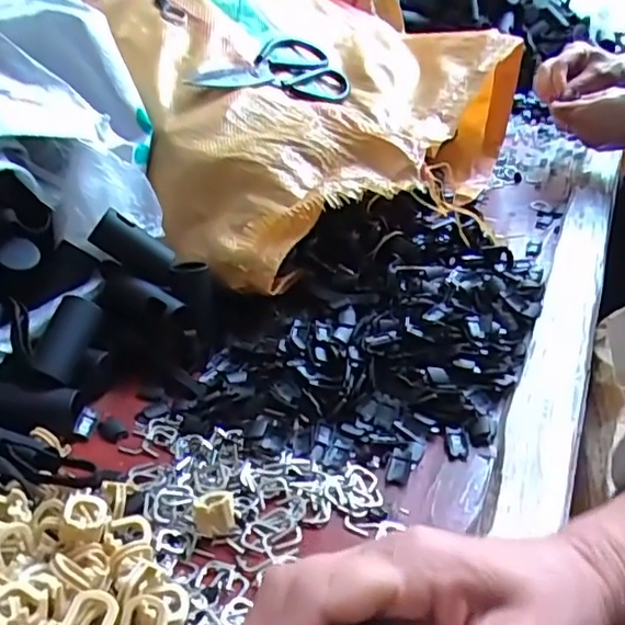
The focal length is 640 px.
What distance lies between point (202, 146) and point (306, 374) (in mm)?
240

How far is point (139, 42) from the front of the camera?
0.632 m

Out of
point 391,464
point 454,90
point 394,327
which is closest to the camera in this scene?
point 391,464

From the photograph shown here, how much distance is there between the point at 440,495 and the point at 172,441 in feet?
0.575

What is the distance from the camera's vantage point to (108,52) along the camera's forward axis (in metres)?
0.508

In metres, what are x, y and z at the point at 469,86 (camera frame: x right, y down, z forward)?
(0.173, -0.249, 0.706)

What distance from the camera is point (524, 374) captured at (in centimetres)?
45.8

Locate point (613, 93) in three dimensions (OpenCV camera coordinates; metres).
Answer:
(0.341, -0.248, 0.729)

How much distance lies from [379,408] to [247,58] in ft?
1.341

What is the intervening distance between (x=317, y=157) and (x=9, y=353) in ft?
1.004

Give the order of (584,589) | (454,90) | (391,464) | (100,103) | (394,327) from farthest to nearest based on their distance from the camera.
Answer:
(454,90)
(100,103)
(394,327)
(391,464)
(584,589)

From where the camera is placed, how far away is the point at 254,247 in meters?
0.515

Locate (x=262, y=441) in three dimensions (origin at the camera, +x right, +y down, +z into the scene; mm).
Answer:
(-31, 80, 402)

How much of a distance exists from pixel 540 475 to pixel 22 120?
0.403m

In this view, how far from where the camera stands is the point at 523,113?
39.40 inches

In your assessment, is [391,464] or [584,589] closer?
[584,589]

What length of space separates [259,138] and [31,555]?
1.245 ft

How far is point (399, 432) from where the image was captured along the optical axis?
1.385 ft

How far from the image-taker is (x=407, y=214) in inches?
22.24

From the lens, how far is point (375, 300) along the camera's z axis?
499 mm

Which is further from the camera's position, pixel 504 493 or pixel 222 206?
pixel 222 206

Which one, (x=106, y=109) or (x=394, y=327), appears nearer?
(x=394, y=327)

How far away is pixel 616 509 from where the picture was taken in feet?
0.837
